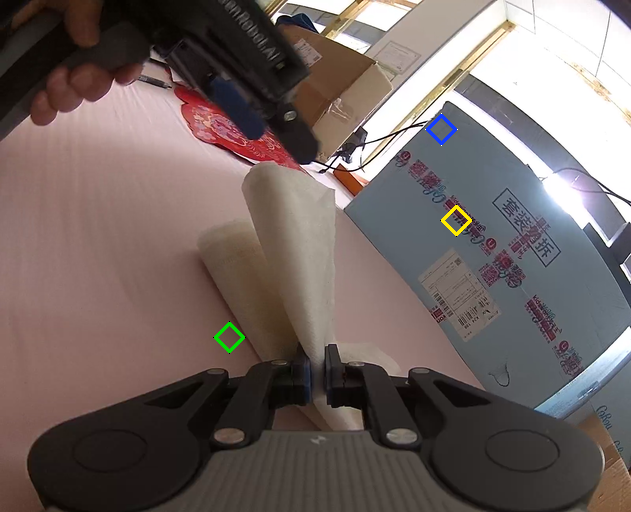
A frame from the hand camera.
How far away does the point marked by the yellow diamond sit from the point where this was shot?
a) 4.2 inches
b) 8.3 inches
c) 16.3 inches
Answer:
c) 16.3 inches
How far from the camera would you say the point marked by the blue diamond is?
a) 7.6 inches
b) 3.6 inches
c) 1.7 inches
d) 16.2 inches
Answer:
d) 16.2 inches
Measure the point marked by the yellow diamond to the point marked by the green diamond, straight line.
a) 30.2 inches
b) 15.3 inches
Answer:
b) 15.3 inches
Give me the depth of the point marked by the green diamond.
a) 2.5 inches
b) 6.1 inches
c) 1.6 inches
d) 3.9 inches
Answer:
b) 6.1 inches
